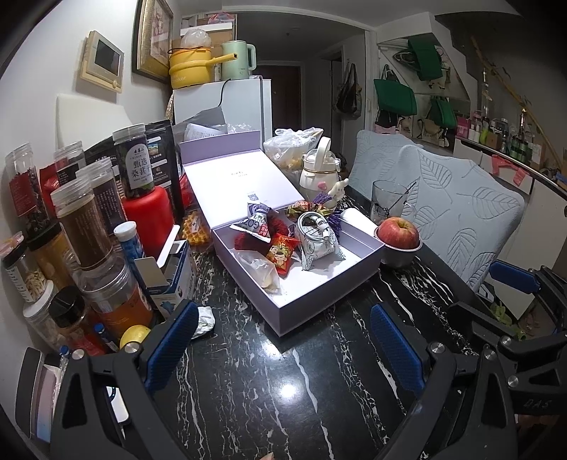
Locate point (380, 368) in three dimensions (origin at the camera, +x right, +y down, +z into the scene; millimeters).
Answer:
(122, 161, 217)

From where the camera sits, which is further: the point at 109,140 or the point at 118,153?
the point at 109,140

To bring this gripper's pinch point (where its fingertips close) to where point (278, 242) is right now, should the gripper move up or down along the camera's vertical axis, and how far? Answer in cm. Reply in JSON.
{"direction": "up", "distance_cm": 3.0}

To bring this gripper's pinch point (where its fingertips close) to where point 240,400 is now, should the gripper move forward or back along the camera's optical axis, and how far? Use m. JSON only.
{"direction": "forward", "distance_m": 0.061}

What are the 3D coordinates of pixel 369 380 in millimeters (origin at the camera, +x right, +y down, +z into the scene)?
(104, 169, 204)

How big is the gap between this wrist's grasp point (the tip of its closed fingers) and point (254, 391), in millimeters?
159

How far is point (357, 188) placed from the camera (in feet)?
3.337

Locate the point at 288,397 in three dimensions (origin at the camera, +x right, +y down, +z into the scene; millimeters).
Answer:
(7, 177, 195)

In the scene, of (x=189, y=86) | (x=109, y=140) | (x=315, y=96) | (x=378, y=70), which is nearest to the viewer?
(x=109, y=140)

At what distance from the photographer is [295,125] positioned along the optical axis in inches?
142.42

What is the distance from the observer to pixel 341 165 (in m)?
2.498

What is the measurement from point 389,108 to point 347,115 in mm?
663

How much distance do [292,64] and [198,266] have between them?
13.447ft

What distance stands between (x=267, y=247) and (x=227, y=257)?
74 mm

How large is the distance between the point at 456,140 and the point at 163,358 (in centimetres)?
203.0

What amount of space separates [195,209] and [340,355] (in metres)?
0.403

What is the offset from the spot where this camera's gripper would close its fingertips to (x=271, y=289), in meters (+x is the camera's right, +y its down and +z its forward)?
(-0.017, 0.043, 0.201)

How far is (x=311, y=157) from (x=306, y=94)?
3.688 meters

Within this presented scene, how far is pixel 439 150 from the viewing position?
5.656ft

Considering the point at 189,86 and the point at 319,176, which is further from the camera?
the point at 189,86

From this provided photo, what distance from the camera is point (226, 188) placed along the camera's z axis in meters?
0.458

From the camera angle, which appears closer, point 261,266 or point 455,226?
point 261,266

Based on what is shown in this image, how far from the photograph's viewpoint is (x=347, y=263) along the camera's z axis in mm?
389

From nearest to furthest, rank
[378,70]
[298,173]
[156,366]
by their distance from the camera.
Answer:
[156,366]
[298,173]
[378,70]

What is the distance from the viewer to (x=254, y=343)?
0.260 meters

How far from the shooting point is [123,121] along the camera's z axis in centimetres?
46.6

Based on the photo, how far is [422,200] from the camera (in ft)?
1.792
